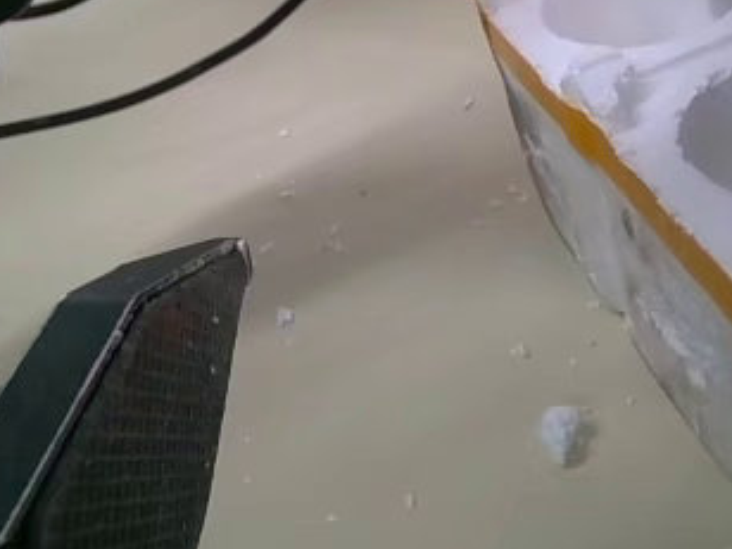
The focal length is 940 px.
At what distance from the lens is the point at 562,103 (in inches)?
10.53

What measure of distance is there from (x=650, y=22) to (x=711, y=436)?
0.15m

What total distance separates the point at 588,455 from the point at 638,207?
9.3 cm

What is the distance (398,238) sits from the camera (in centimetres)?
39.7

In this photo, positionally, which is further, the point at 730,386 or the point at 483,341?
the point at 483,341

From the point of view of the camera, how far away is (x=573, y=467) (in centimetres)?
29.7

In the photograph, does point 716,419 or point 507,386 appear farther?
point 507,386

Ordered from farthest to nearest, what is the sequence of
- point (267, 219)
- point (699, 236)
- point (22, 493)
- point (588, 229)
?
point (267, 219), point (588, 229), point (699, 236), point (22, 493)

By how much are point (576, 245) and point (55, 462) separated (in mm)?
298

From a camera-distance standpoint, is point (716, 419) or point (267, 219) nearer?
point (716, 419)

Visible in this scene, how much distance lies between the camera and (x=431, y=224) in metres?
0.40

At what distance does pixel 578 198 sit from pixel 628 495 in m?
0.09

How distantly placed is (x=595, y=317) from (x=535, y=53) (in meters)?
0.10

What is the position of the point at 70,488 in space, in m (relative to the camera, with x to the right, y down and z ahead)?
(-0.019, 0.014, 0.064)

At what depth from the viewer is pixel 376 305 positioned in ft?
1.22

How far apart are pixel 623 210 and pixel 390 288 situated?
0.449 ft

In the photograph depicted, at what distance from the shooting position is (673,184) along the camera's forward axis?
0.23 meters

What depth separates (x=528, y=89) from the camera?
300mm

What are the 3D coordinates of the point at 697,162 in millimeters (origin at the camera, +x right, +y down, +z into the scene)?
(90, -30, 245)

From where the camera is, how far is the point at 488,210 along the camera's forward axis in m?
0.39

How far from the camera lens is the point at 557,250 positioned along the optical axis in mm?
364

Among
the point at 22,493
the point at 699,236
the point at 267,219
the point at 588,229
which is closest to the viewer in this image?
the point at 22,493

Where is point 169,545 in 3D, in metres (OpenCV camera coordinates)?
(-0.016, 0.022, 0.079)
